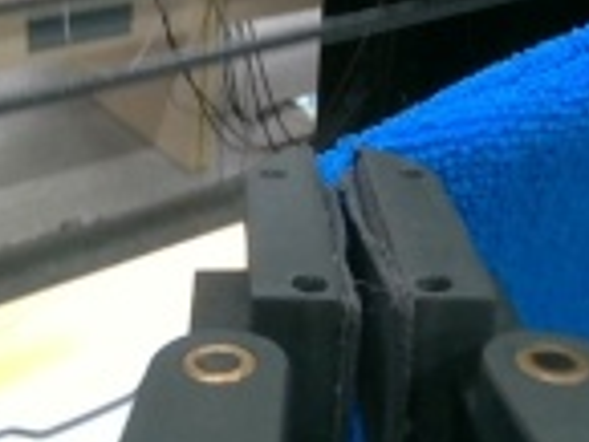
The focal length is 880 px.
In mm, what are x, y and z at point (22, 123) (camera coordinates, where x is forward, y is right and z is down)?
(1998, -631, -226)

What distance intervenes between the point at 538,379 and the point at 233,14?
1.728m

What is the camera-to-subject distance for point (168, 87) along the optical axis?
188.4cm

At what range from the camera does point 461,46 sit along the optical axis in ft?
4.971

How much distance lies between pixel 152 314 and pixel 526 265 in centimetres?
42.5

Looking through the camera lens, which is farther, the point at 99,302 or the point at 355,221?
the point at 99,302

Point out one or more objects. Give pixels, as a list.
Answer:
- black wire rack (75, 70)

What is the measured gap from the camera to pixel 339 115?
166.2 cm

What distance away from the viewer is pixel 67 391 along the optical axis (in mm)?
470

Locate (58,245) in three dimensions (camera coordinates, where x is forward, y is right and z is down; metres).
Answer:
(1.623, -0.440, 0.045)

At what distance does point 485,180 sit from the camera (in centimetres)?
12.8

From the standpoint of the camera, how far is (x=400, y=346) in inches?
3.12

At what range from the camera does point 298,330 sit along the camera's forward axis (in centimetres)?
8.1

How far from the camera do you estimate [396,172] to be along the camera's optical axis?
0.341ft

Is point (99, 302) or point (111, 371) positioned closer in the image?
point (111, 371)

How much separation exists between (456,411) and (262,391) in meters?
0.020
